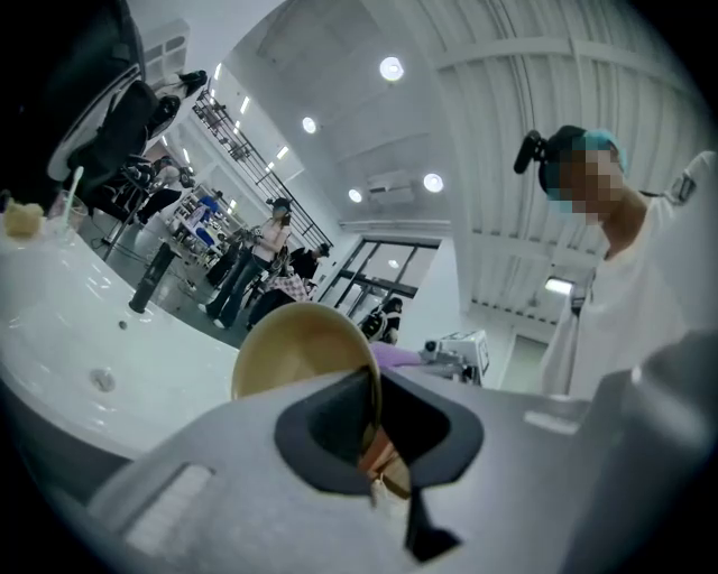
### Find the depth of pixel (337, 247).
7.03 meters

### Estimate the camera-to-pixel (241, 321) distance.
2.13 meters

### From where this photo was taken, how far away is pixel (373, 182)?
5.26 meters

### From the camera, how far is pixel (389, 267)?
5.50 meters

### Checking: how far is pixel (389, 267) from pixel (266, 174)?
5.37 meters

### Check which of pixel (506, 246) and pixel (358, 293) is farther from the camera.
pixel (358, 293)

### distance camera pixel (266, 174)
4.72 meters

